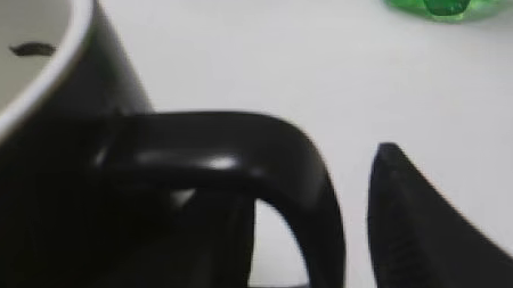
<question>How far apart are the fingertips and the mug handle, in millimeters?</question>
<answer>42</answer>
<question>Quick one: fingertip distance to the black mug at (91, 174), in millimeters?</question>
<answer>51</answer>
